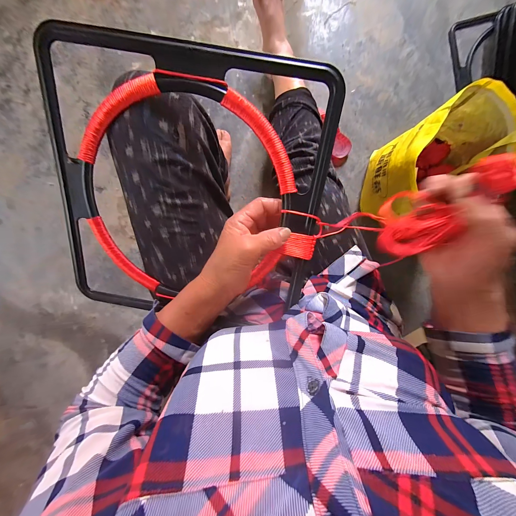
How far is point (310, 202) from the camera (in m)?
0.267
